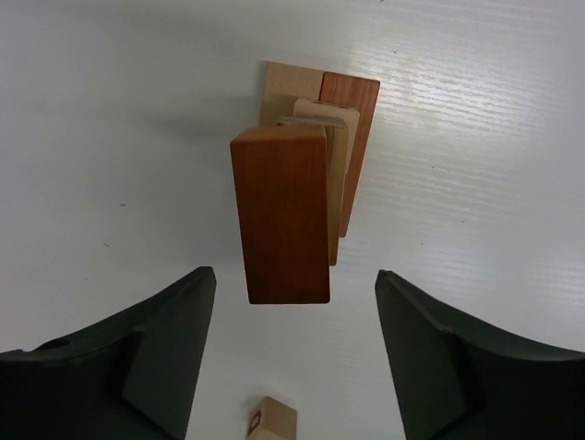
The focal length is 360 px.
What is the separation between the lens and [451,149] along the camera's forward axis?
0.209m

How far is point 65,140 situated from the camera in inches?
8.70

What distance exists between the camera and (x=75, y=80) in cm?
20.8

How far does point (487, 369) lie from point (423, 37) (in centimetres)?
18.0

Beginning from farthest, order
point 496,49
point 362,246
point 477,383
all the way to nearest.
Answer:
point 362,246 → point 496,49 → point 477,383

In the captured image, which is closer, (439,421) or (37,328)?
(439,421)

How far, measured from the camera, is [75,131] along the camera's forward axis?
0.717 ft

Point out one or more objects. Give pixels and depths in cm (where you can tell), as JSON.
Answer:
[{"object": "pale bar", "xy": [291, 83], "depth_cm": 18.9}, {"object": "reddish-brown bar", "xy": [357, 127]}, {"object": "tan block", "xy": [341, 174], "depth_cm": 14.4}, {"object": "reddish-brown top block", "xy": [281, 214], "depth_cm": 11.8}]

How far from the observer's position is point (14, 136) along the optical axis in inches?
8.75

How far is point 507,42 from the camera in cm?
18.7

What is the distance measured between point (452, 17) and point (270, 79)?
3.89 inches

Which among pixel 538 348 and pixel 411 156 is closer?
pixel 538 348

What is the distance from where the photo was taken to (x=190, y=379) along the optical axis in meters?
0.114

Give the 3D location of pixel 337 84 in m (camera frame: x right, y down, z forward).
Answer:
(0.023, -0.070, 0.188)

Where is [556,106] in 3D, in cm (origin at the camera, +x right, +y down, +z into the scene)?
(14.6, -6.3, 19.6)

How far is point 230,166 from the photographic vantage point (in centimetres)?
22.1

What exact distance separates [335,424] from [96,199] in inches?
9.84

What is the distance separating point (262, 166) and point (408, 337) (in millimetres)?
66
